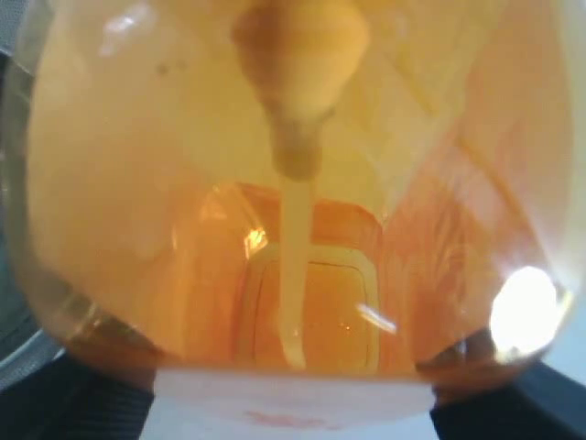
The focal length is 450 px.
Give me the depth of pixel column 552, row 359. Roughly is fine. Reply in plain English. The distance from the camera to pixel column 552, row 359 is 32 cm.
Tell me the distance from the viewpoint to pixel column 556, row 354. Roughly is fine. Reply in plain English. From where the picture was taken, pixel column 556, row 354 is about 32 cm away.
